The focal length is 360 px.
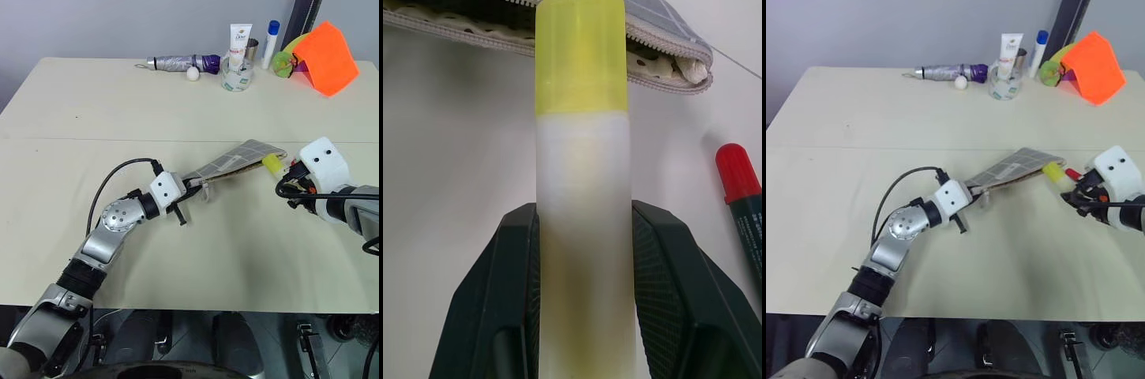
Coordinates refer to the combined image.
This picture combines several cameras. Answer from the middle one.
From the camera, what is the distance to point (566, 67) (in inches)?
3.51

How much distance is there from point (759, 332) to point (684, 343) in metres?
0.012

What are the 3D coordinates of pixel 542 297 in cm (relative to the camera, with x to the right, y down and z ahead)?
(-0.7, 2.6, 8.7)

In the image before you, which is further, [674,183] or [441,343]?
[674,183]

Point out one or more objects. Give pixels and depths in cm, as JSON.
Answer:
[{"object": "highlighter", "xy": [581, 100], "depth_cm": 8.8}]

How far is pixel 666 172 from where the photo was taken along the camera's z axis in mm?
207

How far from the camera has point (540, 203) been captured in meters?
0.090

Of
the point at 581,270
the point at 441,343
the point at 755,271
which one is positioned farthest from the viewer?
the point at 755,271

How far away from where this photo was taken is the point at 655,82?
0.452ft

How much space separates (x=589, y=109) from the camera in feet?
0.290

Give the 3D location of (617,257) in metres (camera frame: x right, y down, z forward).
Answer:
(0.011, 0.016, 0.087)

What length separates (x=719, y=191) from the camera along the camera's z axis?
21.3cm

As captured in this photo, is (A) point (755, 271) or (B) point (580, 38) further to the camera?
(A) point (755, 271)

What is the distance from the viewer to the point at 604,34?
0.296 feet

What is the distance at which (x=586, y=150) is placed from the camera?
0.088 m

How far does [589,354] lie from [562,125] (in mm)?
55

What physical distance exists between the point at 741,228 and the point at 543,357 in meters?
0.151

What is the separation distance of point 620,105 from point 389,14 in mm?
86
